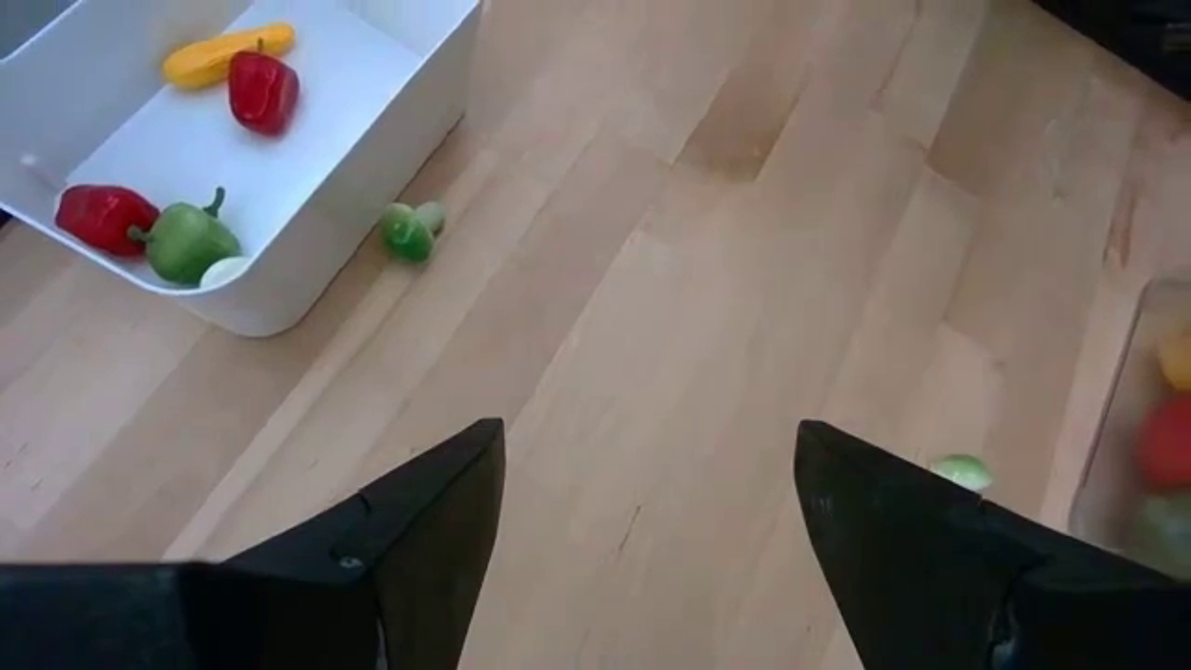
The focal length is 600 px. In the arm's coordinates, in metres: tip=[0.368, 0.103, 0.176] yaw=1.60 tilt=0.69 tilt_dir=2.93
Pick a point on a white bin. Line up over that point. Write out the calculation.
White bin: at (105, 127)
Where the gripper would land: (546, 505)
Gap right in the picture ≈ -0.215 m
Gap up in the picture ≈ 0.168 m
Picture right, in the arm's axes = (cos(yaw), sin(yaw)) = (cos(1.60), sin(1.60)) = (-0.029, 1.000)
Picture up, in the arm's axes = (-sin(yaw), cos(yaw)) = (-1.000, -0.029)
Move = gap right * picture right + gap up * picture up = -0.215 * (-0.029, 1.000) + 0.168 * (-1.000, -0.029) = (-0.162, -0.220) m
New position = tip + move = (0.368, 0.103) + (-0.162, -0.220) = (0.206, -0.117) m
Distance to move = sqrt((-0.162)^2 + (-0.220)^2) = 0.273 m
Already lined up (within 0.02 m)? 0.273 >= 0.02, so no
